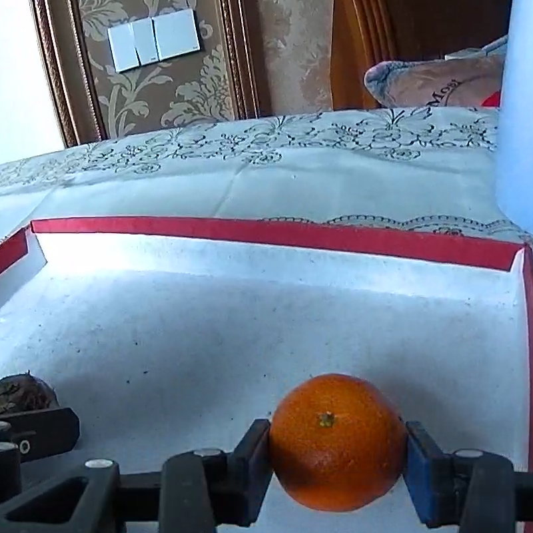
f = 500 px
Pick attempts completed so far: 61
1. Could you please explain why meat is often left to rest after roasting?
Resting lets the juices settle back through the meat, so less is lost when it is carved.
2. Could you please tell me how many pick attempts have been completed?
61 pick attempts
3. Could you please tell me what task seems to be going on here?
A gripper seems to be grasping a piece of citrus fruit.
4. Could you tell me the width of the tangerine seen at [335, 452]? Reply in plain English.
Somewhere near 3.6 cm.
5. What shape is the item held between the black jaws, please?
Round, slightly flattened
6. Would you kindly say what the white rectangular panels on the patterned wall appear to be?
Wall switches
